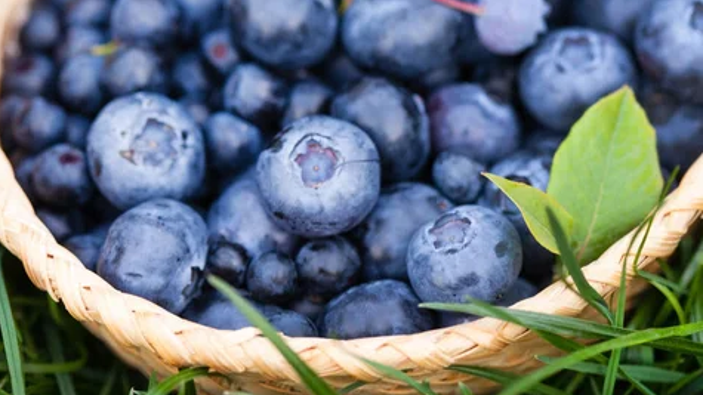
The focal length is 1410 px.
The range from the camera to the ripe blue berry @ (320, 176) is 18.2 centimetres.
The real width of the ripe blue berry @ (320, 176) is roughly 1.6 centimetres.
